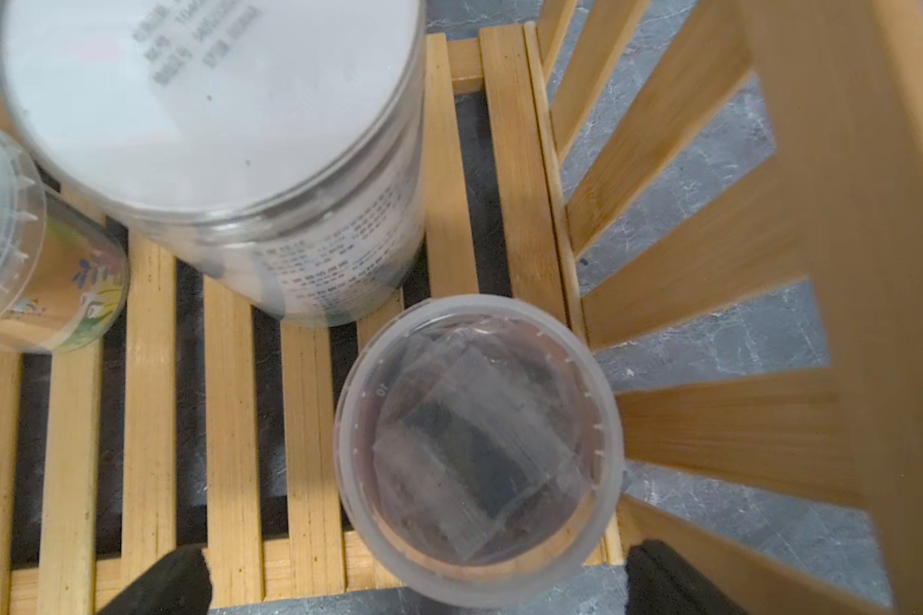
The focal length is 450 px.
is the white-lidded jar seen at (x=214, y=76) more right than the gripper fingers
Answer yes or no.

no

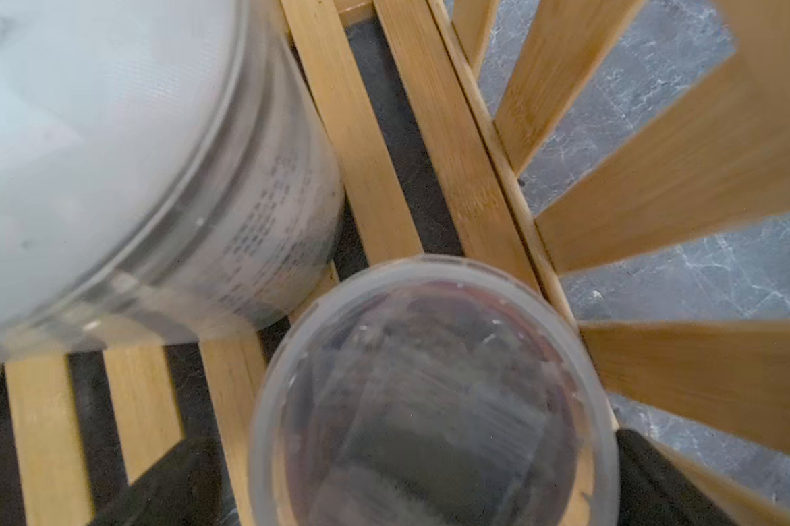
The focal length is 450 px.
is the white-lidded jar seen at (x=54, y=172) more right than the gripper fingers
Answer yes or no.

no

